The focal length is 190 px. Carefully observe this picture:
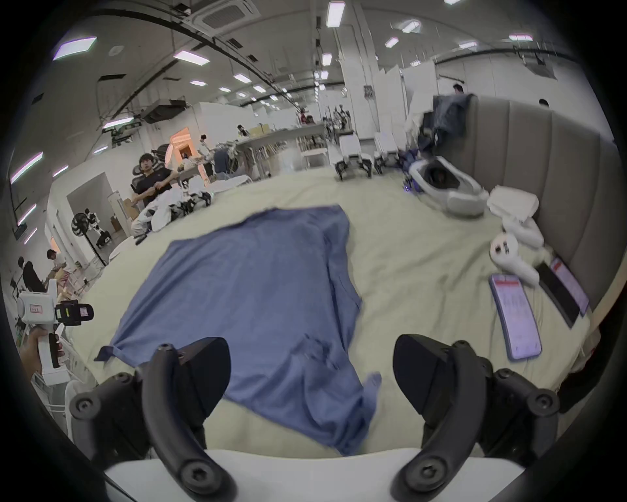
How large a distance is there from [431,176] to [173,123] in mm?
8414

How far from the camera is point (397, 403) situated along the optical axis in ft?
0.487

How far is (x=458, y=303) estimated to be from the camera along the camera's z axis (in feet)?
0.734

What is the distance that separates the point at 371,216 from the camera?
0.468 meters

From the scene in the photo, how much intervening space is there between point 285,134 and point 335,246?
2150mm

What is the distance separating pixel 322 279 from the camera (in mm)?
307

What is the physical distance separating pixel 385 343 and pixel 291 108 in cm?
773.6

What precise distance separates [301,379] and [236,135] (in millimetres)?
7961

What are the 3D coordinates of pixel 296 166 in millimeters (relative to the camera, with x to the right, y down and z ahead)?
(-402, -1918, 3925)

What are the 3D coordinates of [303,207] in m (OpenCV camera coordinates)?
(-0.035, -0.144, 0.593)

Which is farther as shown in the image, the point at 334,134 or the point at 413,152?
the point at 334,134

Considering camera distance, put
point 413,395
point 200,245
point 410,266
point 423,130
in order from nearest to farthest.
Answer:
point 413,395, point 410,266, point 200,245, point 423,130

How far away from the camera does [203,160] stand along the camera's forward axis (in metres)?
2.187

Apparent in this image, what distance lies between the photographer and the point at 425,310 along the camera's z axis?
234 mm

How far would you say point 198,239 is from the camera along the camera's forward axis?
1.828 ft

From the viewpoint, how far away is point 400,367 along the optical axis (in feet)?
0.277

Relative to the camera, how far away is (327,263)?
33.6 cm

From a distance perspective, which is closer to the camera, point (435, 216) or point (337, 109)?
point (435, 216)

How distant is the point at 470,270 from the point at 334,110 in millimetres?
7141

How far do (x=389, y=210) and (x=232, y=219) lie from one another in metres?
0.536

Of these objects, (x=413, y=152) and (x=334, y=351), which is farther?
(x=413, y=152)

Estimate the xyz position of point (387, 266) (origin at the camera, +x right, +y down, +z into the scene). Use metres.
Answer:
(0.134, 0.027, 0.320)

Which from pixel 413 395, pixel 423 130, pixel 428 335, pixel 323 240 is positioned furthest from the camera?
pixel 423 130
